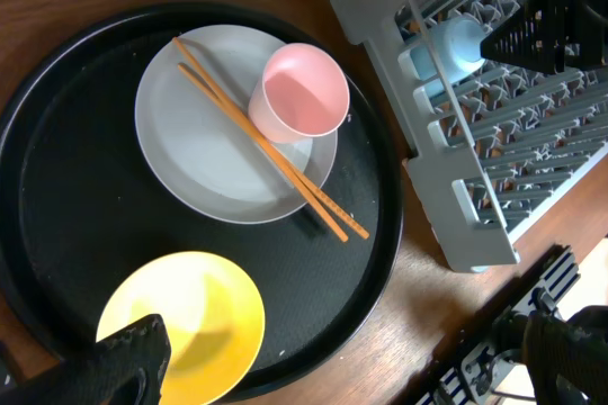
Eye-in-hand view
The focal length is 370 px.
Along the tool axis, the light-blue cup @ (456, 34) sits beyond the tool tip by 0.33 m.
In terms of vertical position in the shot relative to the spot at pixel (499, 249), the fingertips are further down.
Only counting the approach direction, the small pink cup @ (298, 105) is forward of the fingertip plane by 0.28 m.
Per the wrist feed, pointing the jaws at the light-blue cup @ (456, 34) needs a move up.
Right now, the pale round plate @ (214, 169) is 0.28 m from the gripper tips.
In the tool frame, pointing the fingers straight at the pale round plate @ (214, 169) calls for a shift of 0.12 m to the left and 0.05 m down.
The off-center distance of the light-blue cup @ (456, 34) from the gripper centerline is 0.11 m to the right.
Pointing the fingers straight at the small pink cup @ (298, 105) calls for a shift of 0.05 m to the left and 0.00 m up.
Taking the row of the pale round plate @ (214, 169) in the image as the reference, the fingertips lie below it.
